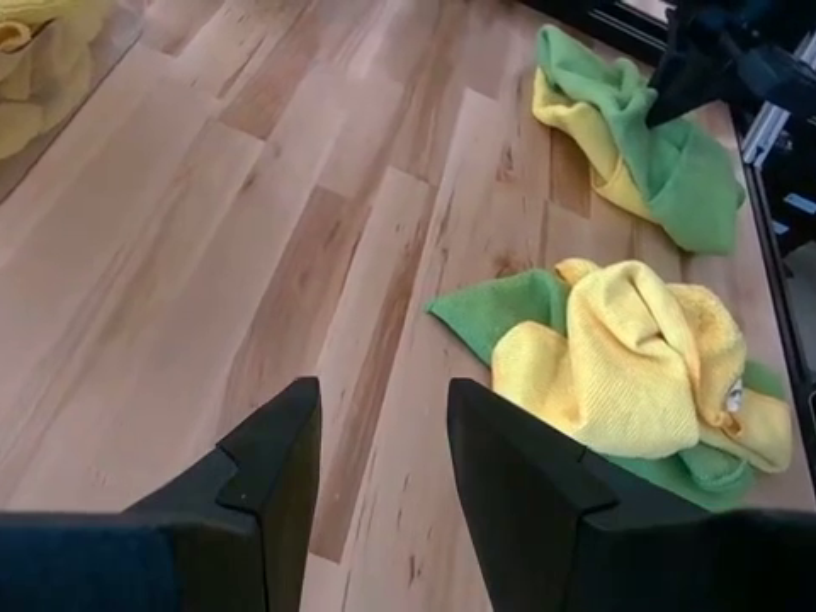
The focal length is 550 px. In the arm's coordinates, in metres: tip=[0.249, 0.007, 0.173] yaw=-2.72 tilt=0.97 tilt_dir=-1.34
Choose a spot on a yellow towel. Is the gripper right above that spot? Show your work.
Yellow towel: pixel (629, 383)
Spot straight below the gripper: (255, 563)
Error right in the picture: about 0.193 m
Error up in the picture: about 0.092 m
Picture right, in the arm's axes = (cos(yaw), sin(yaw)) = (cos(-2.72), sin(-2.72)) = (-0.912, -0.409)
Picture up, in the arm's axes = (-sin(yaw), cos(yaw)) = (0.409, -0.912)
Move = error right * picture right + error up * picture up = 0.193 * (-0.912, -0.409) + 0.092 * (0.409, -0.912) = (-0.138, -0.163) m
Goal = tip + move = (0.249, 0.007) + (-0.138, -0.163) = (0.111, -0.156) m
Distance to move = sqrt((-0.138)^2 + (-0.163)^2) = 0.214 m
Lined up (within 0.02 m)? 0.214 >= 0.02, so no
